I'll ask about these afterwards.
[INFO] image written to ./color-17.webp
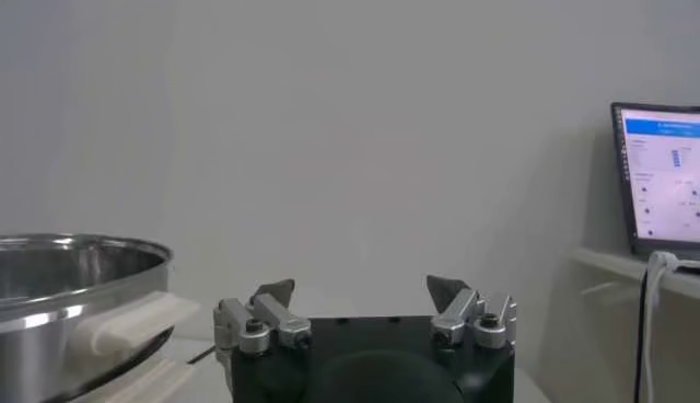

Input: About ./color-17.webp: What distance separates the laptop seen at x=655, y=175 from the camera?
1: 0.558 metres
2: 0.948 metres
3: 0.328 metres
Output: 1: 0.558 metres
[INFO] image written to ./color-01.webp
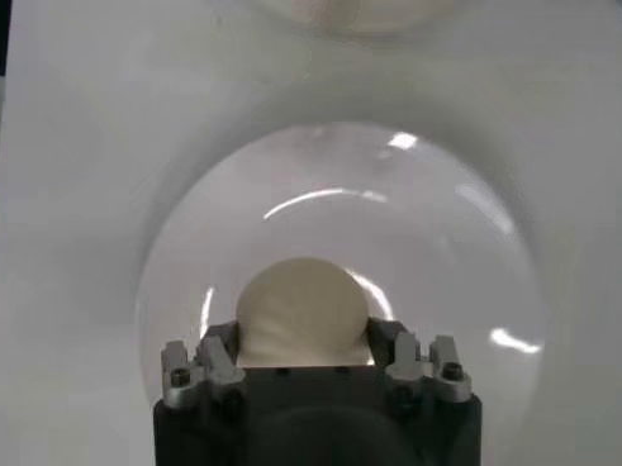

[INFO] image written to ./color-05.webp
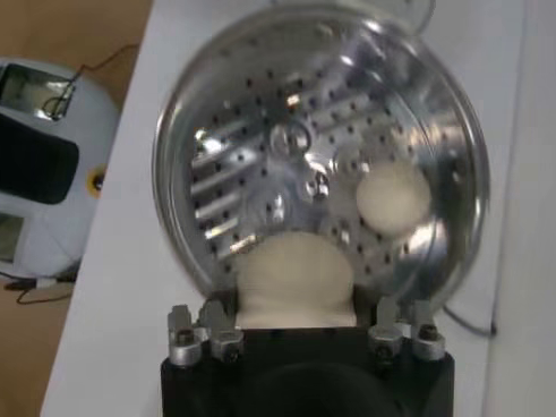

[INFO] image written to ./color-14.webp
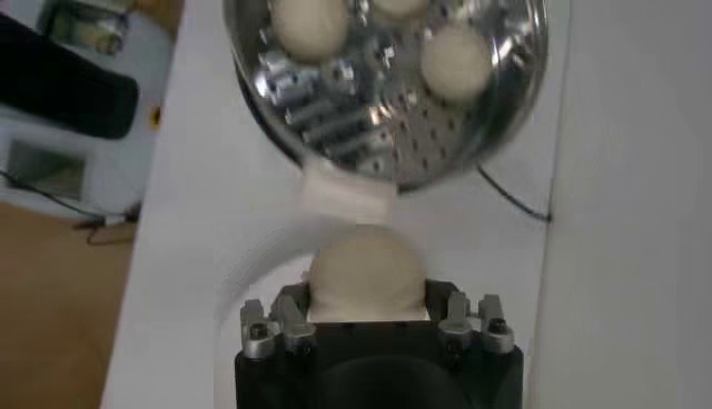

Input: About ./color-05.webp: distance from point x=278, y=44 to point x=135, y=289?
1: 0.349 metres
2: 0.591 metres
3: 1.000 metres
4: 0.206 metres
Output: 1: 0.349 metres
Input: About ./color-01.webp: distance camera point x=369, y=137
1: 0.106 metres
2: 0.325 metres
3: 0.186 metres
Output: 2: 0.325 metres
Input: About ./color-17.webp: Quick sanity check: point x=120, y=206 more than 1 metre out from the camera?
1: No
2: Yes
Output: 1: No
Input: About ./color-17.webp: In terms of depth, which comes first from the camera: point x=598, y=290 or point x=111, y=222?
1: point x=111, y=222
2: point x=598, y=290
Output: 2: point x=598, y=290
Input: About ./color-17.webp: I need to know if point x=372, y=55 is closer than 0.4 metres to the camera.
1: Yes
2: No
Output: 2: No
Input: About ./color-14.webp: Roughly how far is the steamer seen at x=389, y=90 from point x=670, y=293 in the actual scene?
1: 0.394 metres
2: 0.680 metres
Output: 1: 0.394 metres
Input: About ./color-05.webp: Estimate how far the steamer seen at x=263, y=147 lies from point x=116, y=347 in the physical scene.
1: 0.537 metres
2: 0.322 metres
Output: 2: 0.322 metres
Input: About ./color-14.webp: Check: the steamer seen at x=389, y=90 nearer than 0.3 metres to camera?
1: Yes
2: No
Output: 2: No
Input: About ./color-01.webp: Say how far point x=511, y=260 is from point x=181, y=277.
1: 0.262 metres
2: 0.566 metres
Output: 1: 0.262 metres
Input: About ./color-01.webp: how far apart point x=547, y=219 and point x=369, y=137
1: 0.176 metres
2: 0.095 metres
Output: 1: 0.176 metres
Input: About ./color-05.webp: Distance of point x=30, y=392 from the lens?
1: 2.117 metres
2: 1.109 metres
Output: 2: 1.109 metres
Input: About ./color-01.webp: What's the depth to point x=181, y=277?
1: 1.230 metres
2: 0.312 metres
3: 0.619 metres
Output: 2: 0.312 metres
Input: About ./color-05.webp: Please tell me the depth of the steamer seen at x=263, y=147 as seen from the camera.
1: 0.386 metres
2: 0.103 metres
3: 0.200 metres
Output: 1: 0.386 metres
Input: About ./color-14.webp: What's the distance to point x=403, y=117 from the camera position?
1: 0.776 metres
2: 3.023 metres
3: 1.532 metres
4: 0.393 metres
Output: 4: 0.393 metres
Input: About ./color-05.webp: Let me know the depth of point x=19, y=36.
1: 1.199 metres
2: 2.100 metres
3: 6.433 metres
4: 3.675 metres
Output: 1: 1.199 metres
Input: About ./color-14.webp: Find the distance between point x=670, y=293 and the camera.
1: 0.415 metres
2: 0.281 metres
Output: 1: 0.415 metres
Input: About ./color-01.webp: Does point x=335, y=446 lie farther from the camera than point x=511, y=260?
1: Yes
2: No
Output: 2: No
